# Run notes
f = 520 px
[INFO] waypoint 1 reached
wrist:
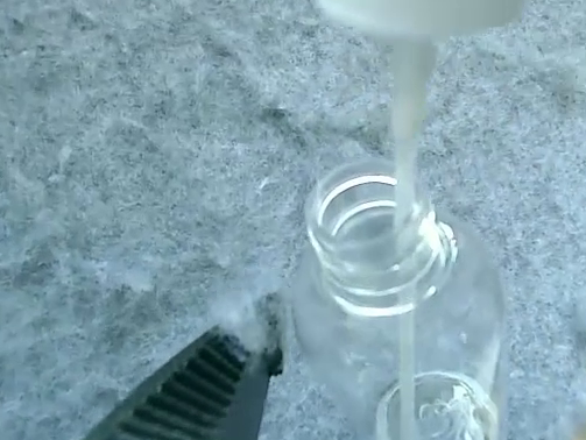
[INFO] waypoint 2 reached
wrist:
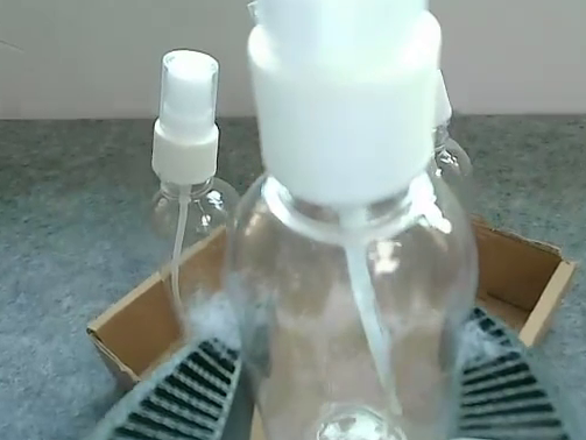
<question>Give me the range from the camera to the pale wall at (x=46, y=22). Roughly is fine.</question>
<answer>43 cm.</answer>
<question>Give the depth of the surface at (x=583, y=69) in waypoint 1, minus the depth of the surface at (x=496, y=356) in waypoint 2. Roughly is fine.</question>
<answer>16 cm.</answer>
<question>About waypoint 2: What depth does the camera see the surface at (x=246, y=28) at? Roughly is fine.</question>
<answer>40 cm.</answer>
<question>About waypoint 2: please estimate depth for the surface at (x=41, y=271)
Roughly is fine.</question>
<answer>32 cm.</answer>
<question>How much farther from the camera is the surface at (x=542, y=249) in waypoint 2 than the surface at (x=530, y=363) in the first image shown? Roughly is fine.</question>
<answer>5 cm.</answer>
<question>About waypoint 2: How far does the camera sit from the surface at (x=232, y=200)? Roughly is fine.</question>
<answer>21 cm.</answer>
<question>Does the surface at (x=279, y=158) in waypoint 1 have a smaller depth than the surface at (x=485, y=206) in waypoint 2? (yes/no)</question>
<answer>Yes.</answer>
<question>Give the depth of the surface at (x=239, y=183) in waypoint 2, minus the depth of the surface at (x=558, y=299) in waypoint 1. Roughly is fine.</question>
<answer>17 cm.</answer>
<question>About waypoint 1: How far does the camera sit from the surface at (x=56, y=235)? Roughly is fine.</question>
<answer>16 cm.</answer>
